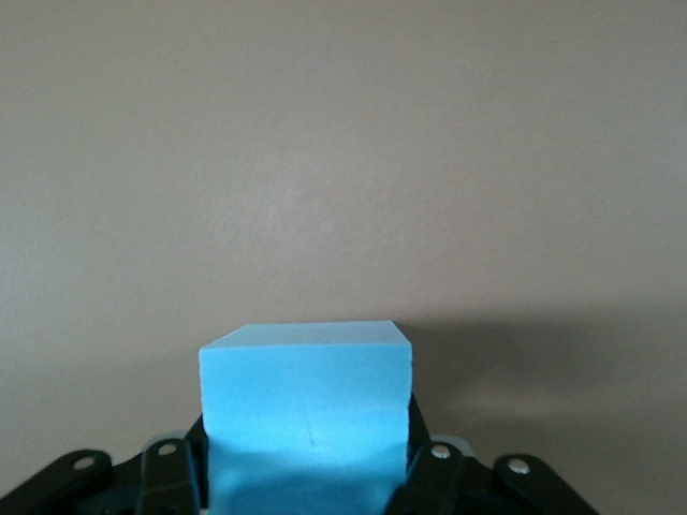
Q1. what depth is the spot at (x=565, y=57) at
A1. Seen from the camera, the spot at (x=565, y=57) lies at a depth of 17.7 cm.

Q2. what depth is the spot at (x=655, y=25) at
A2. Seen from the camera, the spot at (x=655, y=25) lies at a depth of 17.3 cm.

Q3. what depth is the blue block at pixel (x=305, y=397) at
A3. Seen from the camera, the blue block at pixel (x=305, y=397) lies at a depth of 11.9 cm.

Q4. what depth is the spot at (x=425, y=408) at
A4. Seen from the camera, the spot at (x=425, y=408) lies at a depth of 17.8 cm.

